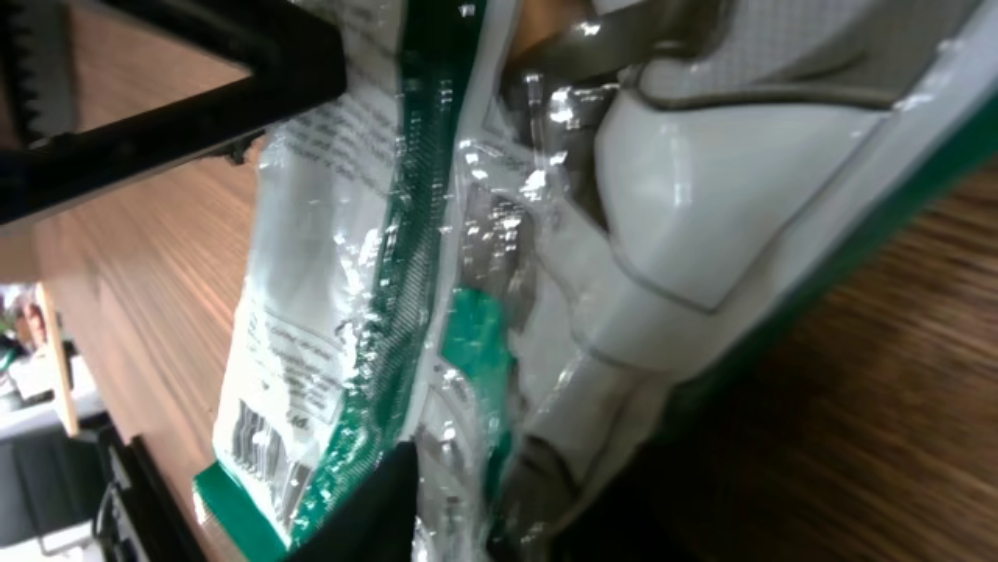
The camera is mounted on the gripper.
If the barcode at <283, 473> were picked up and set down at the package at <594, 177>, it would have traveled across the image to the right.
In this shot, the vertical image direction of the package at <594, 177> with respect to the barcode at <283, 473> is up.
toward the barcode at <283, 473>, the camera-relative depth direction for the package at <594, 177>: farther
